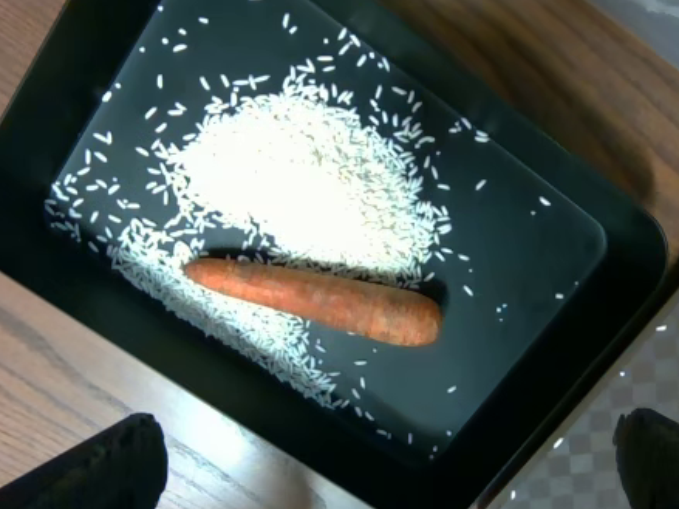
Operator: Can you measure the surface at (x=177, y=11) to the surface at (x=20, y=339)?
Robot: 19.0 centimeters
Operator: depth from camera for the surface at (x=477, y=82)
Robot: About 21.0 centimeters from the camera.
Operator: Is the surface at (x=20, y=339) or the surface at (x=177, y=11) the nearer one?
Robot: The surface at (x=177, y=11), I think.
